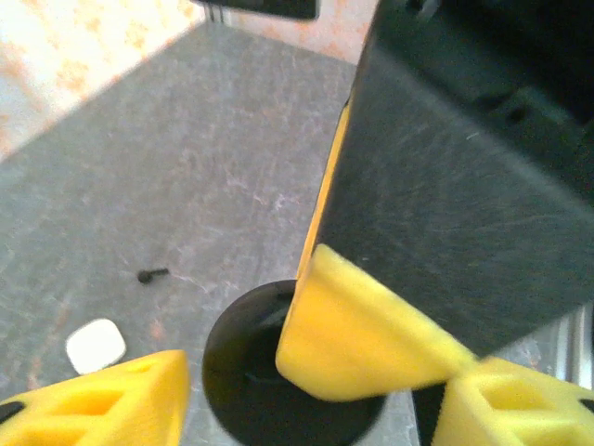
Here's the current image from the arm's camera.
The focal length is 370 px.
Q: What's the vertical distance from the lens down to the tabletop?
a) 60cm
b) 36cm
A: b
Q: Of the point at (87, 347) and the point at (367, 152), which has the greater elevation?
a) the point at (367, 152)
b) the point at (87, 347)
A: a
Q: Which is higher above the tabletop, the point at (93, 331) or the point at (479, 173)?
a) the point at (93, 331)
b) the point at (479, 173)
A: b
